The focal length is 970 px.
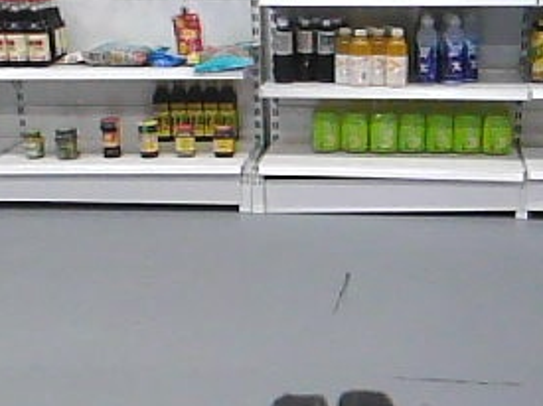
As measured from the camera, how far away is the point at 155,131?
3.395m

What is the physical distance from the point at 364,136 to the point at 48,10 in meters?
1.147

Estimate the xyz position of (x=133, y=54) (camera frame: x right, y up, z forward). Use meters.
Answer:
(-0.462, 0.498, 3.318)

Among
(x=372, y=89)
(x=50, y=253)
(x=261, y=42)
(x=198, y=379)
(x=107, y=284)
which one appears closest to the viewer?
(x=198, y=379)

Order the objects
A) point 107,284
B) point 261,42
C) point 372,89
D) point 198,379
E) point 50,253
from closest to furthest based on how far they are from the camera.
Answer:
point 198,379, point 107,284, point 50,253, point 372,89, point 261,42

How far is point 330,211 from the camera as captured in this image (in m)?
2.967

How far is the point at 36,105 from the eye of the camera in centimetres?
365.9

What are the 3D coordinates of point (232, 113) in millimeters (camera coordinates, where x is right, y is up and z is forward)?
(-140, 315, 3447)

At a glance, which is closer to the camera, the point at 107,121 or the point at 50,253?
the point at 50,253

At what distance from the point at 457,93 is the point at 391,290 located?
95.6 centimetres

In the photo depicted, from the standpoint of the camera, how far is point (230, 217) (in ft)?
9.529

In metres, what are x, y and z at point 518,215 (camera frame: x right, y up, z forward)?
(0.740, -0.039, 2.901)

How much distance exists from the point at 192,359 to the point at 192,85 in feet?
5.229

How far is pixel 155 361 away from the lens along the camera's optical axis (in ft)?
6.918

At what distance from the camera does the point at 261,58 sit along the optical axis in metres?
3.470

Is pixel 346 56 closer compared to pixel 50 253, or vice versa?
pixel 50 253

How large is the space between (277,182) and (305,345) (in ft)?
3.764

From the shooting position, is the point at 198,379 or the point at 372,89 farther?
the point at 372,89

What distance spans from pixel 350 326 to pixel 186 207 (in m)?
1.085

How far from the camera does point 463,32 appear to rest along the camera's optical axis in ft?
10.373

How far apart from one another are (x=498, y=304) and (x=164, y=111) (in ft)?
5.148

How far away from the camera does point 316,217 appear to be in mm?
2943

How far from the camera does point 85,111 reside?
363.3 centimetres
